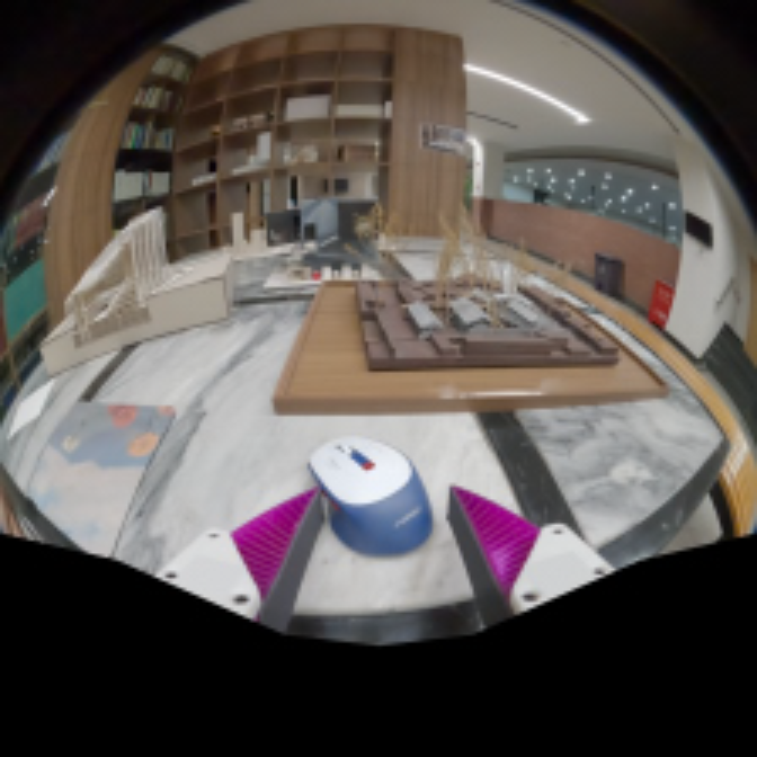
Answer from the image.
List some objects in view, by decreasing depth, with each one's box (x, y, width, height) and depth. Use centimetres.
black trash bin: [595, 253, 30, 44]; 312.7 cm
white architectural model: [230, 213, 37, 47]; 131.1 cm
black computer monitor: [267, 210, 34, 37]; 68.3 cm
black computer monitor: [338, 199, 37, 44]; 58.2 cm
brown architectural model: [358, 277, 260, 95]; 41.6 cm
wooden board: [274, 284, 395, 132]; 34.0 cm
blue and white computer mouse: [311, 436, 122, 122]; 16.9 cm

